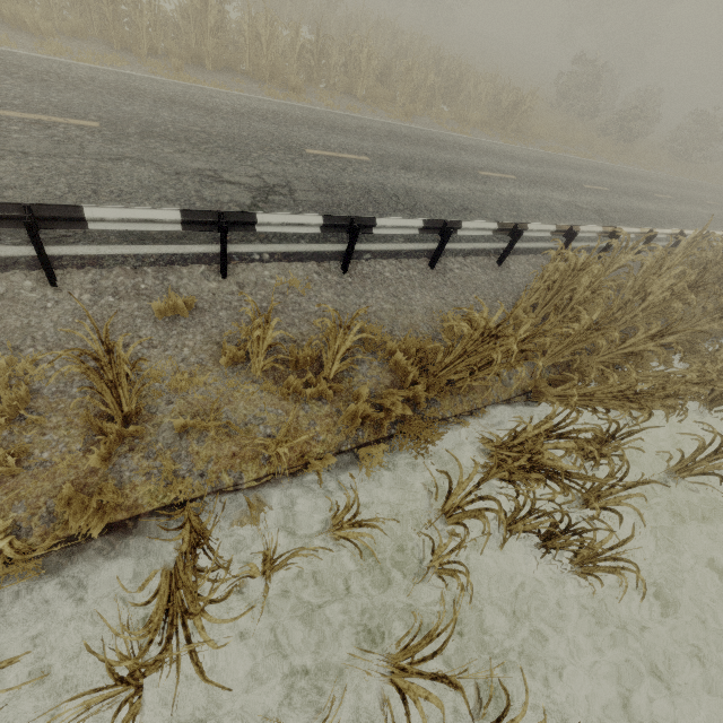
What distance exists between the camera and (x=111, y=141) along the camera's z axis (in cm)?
645

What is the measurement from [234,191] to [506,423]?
20.6 feet

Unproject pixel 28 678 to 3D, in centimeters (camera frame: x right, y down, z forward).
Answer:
(-270, 257, 293)

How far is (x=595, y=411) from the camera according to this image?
16.5ft

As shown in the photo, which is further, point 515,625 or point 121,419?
point 515,625

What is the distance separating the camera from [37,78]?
7.23 metres

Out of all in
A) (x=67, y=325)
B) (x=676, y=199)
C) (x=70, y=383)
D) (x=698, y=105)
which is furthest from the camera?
(x=698, y=105)

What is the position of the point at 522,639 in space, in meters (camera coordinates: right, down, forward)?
(1.86, 3.22, 4.18)

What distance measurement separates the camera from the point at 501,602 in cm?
438

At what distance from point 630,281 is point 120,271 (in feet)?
35.9

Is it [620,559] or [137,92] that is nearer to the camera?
[620,559]

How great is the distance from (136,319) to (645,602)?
25.3 feet

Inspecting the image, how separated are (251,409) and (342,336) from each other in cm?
136

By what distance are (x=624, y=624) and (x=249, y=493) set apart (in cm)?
504

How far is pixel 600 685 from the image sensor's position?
4.11 m

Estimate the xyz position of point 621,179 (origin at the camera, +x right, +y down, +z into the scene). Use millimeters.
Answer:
(12470, -8737, 17312)

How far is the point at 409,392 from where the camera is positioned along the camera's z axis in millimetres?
4602

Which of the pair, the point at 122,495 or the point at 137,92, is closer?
the point at 122,495

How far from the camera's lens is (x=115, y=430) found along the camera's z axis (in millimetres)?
3354

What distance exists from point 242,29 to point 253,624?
709 inches

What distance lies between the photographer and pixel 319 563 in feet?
13.4

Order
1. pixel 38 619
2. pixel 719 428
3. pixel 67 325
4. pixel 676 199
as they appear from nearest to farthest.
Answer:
1. pixel 38 619
2. pixel 67 325
3. pixel 719 428
4. pixel 676 199

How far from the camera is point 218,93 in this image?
31.9 ft
